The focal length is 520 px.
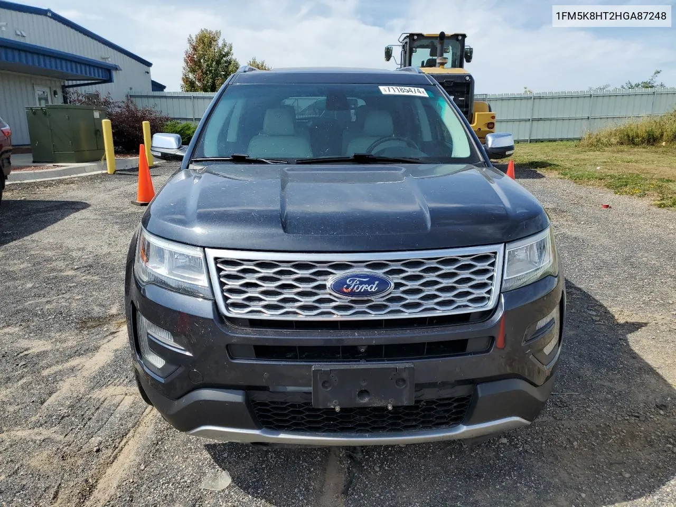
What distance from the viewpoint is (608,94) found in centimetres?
2602

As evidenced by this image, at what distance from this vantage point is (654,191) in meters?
9.32

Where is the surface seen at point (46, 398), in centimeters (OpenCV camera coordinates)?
(-163, 82, 291)

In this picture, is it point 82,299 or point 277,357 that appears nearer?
point 277,357

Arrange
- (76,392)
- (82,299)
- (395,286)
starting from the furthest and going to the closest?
(82,299) > (76,392) > (395,286)

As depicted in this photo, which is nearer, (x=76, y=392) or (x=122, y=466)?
(x=122, y=466)

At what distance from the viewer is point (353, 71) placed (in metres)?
3.71

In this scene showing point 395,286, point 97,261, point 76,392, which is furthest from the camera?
point 97,261

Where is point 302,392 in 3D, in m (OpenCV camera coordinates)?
(-0.13, 0.50, 1.88)

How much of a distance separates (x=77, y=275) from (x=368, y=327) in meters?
4.10

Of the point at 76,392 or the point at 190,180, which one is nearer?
the point at 190,180

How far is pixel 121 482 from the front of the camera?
227cm

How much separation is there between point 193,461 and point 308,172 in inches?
58.1

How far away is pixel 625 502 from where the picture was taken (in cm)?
214

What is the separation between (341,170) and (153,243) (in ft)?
3.40

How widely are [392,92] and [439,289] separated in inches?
76.6

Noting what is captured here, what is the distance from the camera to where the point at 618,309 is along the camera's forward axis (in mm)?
4184

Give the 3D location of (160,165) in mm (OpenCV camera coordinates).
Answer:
(-5018, -2483, 14656)

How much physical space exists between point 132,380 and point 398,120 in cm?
228

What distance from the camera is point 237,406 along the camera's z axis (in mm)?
1890

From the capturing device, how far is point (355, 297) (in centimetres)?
183

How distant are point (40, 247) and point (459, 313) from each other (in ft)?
18.6

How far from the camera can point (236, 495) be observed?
2.20 m
